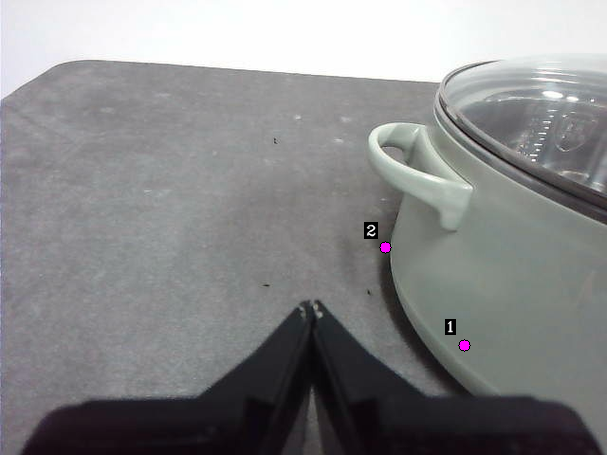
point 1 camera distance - 21.9 cm
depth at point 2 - 35.4 cm
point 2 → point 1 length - 14.2 cm
